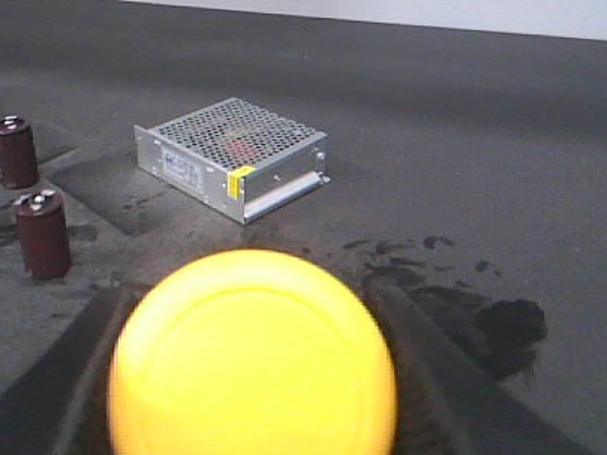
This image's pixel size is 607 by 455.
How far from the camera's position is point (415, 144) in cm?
66.5

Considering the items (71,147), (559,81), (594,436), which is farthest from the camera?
(559,81)

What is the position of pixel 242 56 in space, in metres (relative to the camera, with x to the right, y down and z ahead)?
(-0.072, -0.201, 0.852)

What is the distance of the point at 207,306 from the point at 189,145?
464 mm

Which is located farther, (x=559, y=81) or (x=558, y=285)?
(x=559, y=81)

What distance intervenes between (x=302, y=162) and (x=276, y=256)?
46.0 cm

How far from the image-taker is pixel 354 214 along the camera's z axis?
0.560 m

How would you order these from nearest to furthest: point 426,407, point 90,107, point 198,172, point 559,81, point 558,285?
1. point 426,407
2. point 558,285
3. point 198,172
4. point 90,107
5. point 559,81

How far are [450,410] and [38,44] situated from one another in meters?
0.887

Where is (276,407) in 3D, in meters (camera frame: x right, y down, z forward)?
(-0.004, 0.025, 0.105)

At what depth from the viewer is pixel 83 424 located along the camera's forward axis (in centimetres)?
8.4

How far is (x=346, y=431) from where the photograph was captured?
0.106 meters

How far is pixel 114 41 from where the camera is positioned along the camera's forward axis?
88.4 cm

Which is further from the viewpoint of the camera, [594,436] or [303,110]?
[303,110]

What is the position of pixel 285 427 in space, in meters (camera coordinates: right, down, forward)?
(-0.003, 0.027, 0.105)

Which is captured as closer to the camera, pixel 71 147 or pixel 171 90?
pixel 71 147

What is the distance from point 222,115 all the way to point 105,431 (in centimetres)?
52.5

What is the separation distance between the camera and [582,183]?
0.614 meters

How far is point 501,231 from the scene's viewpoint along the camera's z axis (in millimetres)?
548

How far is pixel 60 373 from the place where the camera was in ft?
0.293

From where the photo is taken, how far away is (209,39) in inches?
35.30

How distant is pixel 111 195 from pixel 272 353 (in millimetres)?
487

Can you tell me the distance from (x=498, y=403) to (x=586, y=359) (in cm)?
38.0
